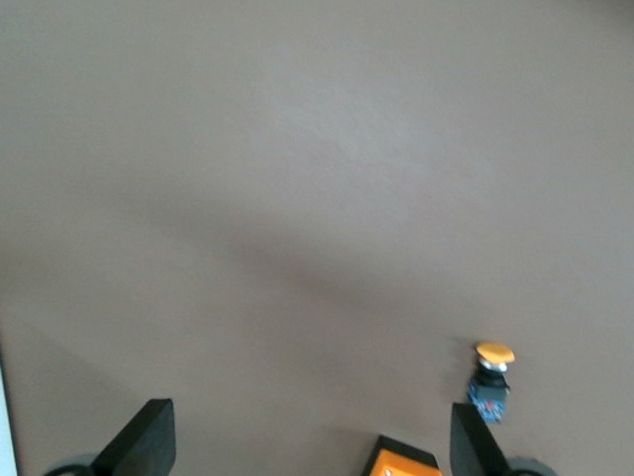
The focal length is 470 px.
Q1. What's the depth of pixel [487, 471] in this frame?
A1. It's roughly 11.1cm from the lens.

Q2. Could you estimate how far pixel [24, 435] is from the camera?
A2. Its depth is about 55.2cm.

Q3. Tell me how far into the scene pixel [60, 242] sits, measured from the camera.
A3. Maybe 52.2cm.

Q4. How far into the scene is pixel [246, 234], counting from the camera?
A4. Its depth is about 51.3cm.

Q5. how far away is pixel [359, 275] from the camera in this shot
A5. Around 51.3cm.

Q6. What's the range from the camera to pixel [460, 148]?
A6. It's roughly 49.1cm from the lens.

